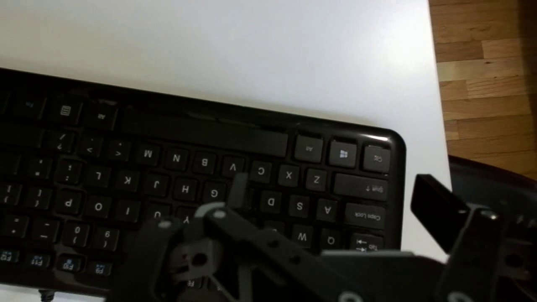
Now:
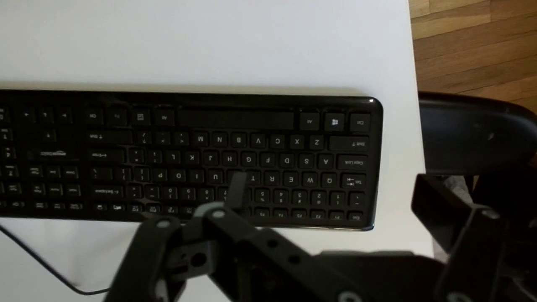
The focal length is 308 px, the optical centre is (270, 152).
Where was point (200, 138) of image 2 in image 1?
[148, 153]
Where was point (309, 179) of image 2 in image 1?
[301, 235]
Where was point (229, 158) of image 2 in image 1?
[184, 188]
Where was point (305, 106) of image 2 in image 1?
[304, 129]
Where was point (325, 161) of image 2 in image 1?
[327, 209]
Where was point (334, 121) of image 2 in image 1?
[342, 153]
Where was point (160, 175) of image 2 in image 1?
[68, 203]
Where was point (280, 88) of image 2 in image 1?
[272, 106]
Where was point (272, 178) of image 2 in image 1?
hidden
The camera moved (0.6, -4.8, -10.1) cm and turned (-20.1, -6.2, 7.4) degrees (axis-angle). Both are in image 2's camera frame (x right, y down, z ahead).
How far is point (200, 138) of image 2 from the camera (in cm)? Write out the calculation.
Match in image 1: (148, 153)
Lens distortion: small
With the camera's turn undone = (148, 153) rotated by (20.1, 6.2, -7.4) degrees = (174, 57)
Shift in y = 57 − 138 = -81 px
Pixels from centre = 57 − 152 = -95 px
Depth = (focal length × move down − pixels from centre × move ahead) / shift = (308 × (-4.8) − (-95) × (-10.1)) / (-81) = (-1478.4 − 959.5) / (-81) = -2437.9 / (-81) = 30.1 cm
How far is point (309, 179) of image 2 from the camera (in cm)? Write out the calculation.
Match in image 1: (301, 235)
Lens distortion: small
With the camera's turn undone = (301, 235) rotated by (20.1, 6.2, -7.4) degrees = (337, 119)
Shift in y = 119 − 179 = -60 px
Pixels from centre = 119 − 152 = -33 px
Depth = (focal length × move down − pixels from centre × move ahead) / shift = (308 × (-4.8) − (-33) × (-10.1)) / (-60) = (-1478.4 − 333.3) / (-60) = -1811.7 / (-60) = 30.2 cm
